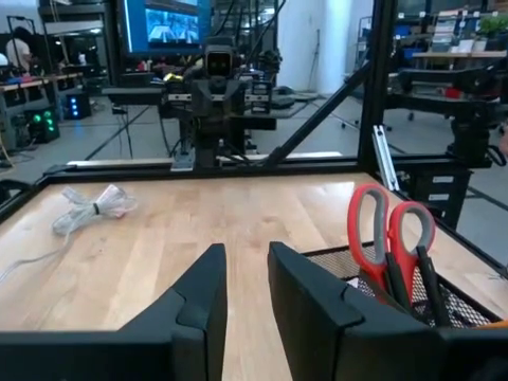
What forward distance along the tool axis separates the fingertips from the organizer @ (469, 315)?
That'd be 19.0 cm.
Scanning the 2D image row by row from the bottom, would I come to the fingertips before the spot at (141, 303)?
No.
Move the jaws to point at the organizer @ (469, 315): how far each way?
Slide 25.4 cm right and 18.2 cm down.
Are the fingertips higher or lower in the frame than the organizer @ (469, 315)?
In the frame, the fingertips appear higher than the organizer @ (469, 315).
